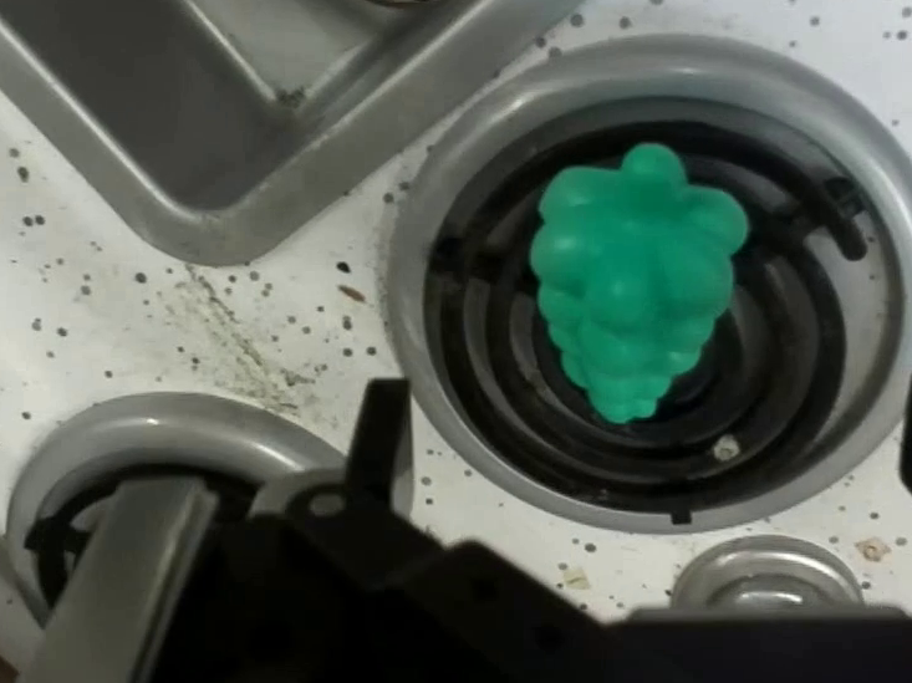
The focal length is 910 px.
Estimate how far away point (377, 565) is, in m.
0.096
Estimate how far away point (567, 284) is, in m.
0.161
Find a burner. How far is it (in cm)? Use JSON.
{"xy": [722, 442], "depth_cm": 21.2}
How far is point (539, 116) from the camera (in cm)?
20.0
